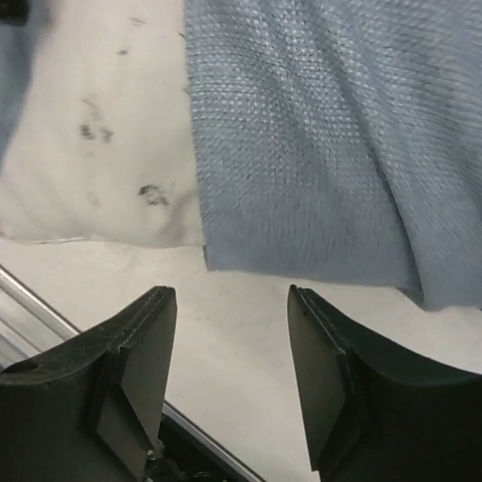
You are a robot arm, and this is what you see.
Q: Do you need to move left to be aligned with the pillow at (98, 166)? Answer yes or no.
A: yes
Q: The pillow at (98, 166) — how far ahead of the fingertips along the approach axis? Round it. Tell me briefly.
A: Approx. 3 in.
